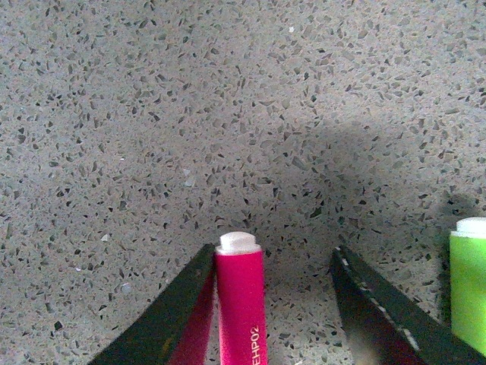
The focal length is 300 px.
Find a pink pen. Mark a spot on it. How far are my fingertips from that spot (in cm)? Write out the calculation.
Where the fingertips would meet: at (266, 254), depth ≈ 10.0 cm
Pink pen: at (238, 255), depth ≈ 8.8 cm
Forward = object depth - fingertip depth = 8.8 - 10.0 = -1.2 cm
Right of the fingertips ≈ -0.9 cm
Down from the fingertips ≈ -0.3 cm
Total distance = sqrt(forward^2 + right^2 + down^2) = sqrt((-1.2)^2 + (-0.9)^2 + (-0.3)^2) = 1.5 cm
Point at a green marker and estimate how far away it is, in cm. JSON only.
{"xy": [468, 239], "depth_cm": 9.5}
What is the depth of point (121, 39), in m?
0.116
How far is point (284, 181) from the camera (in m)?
0.110
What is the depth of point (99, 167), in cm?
11.5
